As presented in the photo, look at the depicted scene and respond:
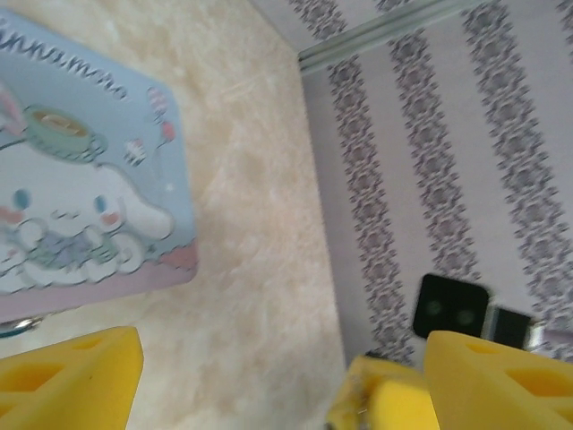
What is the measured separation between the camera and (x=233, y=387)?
1.125 ft

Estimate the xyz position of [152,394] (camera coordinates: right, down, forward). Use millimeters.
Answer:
(-96, 132, 261)

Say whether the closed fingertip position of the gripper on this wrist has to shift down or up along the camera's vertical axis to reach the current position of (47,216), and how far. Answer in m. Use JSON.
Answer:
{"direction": "up", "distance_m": 0.035}

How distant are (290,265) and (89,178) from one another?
0.365 m

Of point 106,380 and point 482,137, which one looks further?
point 482,137

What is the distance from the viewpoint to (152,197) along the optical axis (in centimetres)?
20.1

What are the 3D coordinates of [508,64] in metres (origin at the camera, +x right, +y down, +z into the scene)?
(0.398, -0.268, 0.606)

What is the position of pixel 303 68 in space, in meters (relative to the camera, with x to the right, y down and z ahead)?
(0.052, -0.332, 0.781)

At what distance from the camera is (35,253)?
14.0cm

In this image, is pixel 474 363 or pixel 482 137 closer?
pixel 474 363

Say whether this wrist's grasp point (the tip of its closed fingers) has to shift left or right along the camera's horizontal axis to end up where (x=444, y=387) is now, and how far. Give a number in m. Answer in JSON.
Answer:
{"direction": "right", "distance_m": 0.039}

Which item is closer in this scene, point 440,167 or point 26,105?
point 26,105

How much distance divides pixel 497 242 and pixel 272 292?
40.7 centimetres

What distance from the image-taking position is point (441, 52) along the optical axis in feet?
2.173

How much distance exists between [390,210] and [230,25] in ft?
1.399

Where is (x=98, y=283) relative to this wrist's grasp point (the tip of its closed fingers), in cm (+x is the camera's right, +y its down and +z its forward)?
(-8.5, -0.4, 6.7)

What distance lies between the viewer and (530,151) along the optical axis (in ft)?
1.903

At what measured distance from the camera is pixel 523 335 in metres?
0.190

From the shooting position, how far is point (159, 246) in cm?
19.9

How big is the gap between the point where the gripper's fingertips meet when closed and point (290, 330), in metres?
0.391

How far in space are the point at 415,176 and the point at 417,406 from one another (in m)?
0.591

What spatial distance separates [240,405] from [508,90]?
64.7 cm

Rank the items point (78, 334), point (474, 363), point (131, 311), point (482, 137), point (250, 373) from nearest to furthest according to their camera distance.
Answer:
point (474, 363) < point (78, 334) < point (131, 311) < point (250, 373) < point (482, 137)

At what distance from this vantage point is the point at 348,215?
717mm

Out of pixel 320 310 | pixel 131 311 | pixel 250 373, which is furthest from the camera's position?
pixel 320 310

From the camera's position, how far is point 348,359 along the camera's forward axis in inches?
27.11

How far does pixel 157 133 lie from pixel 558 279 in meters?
0.627
